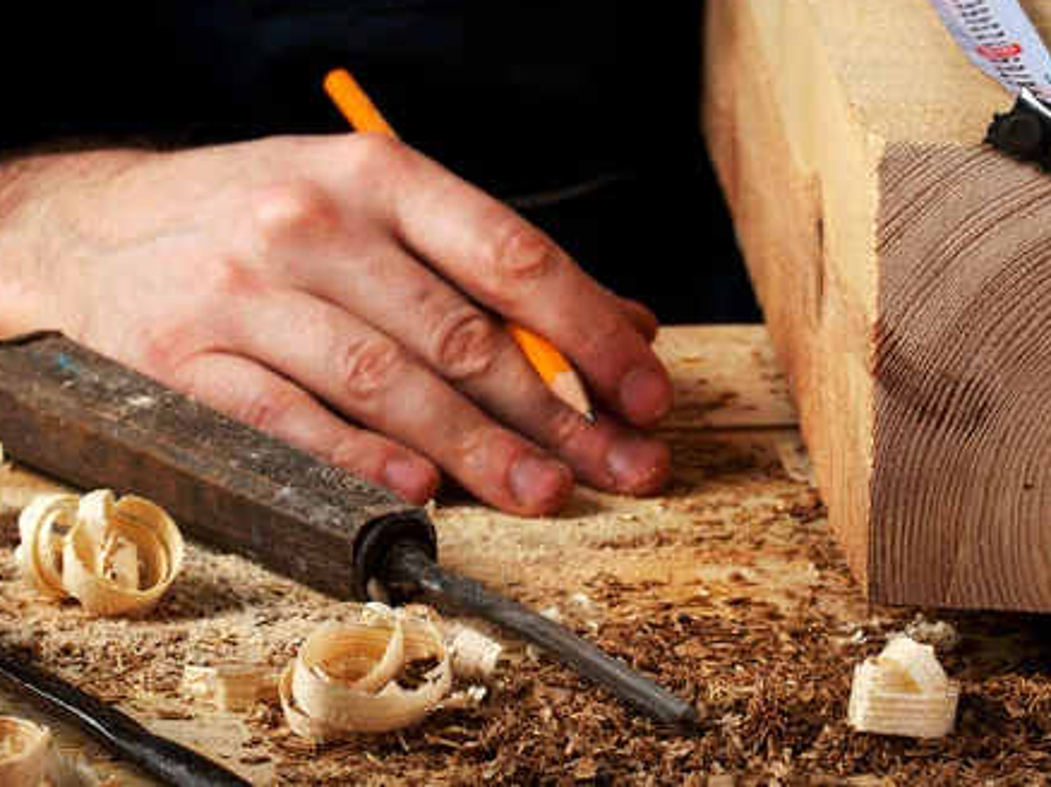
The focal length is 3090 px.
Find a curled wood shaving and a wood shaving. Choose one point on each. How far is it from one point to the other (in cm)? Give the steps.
Curled wood shaving: pixel (99, 550), depth ≈ 73.6 cm
Wood shaving: pixel (365, 675), depth ≈ 69.7 cm
Gap in the image plane ≈ 7.0 cm
Depth gap = 73.6 − 69.7 = 3.9 cm
Straight-line distance = √(gap in the image plane² + depth gap²) = √(7.0² + 3.9²) = 8.0 cm
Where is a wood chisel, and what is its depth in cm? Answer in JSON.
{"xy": [241, 490], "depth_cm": 74.8}
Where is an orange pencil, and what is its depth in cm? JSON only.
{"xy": [519, 334], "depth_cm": 82.1}
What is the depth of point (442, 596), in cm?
72.1
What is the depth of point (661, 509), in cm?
79.0
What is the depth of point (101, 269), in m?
0.861
